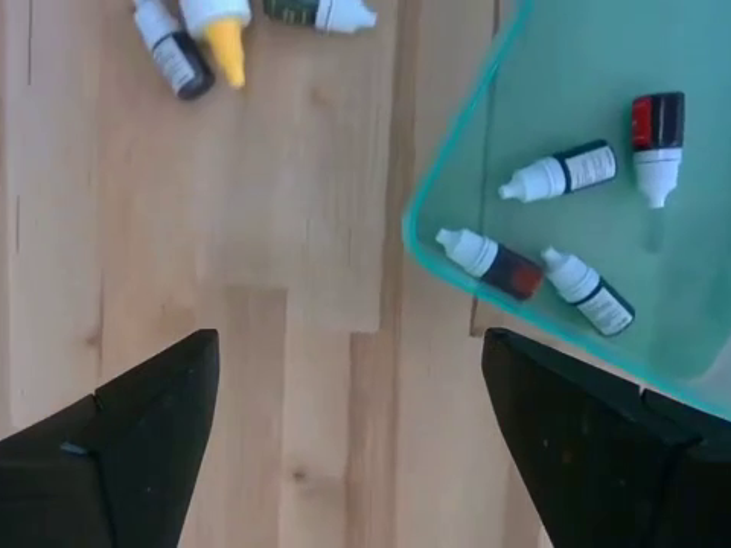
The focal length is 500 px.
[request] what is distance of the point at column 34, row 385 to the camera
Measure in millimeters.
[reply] 226 mm
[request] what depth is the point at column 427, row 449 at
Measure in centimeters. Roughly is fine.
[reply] 25 cm
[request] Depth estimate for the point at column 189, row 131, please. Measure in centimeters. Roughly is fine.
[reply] 22 cm
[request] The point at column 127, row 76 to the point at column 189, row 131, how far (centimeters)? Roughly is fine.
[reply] 4 cm
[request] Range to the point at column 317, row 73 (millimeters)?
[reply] 225 mm
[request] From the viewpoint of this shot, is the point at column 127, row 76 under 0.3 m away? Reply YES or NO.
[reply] YES
